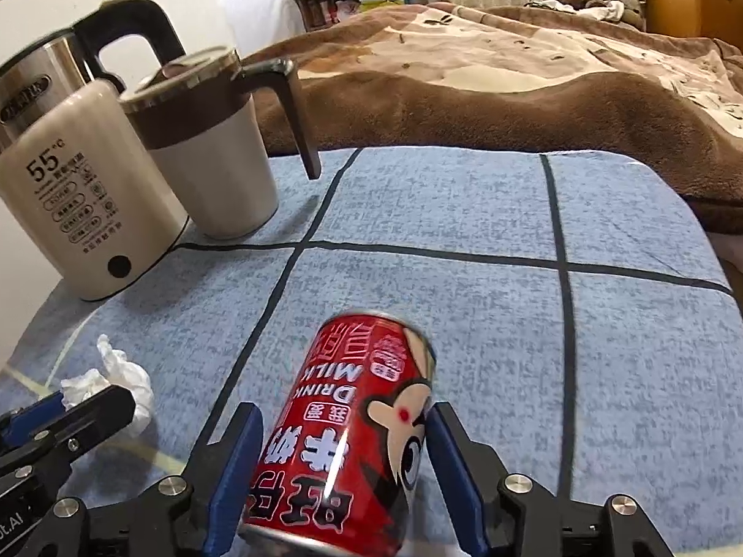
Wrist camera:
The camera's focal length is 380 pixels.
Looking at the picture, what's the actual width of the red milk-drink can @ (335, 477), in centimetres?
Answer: Around 4.5 centimetres, I'd say.
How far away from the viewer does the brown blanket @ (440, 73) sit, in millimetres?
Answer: Its depth is about 545 millimetres.
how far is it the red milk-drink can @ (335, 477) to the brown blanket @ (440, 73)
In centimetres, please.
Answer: Around 67.7 centimetres, point to point.
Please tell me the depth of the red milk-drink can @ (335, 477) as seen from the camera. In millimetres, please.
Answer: 93 millimetres or so.
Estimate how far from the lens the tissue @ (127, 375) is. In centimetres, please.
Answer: Looks like 16.1 centimetres.
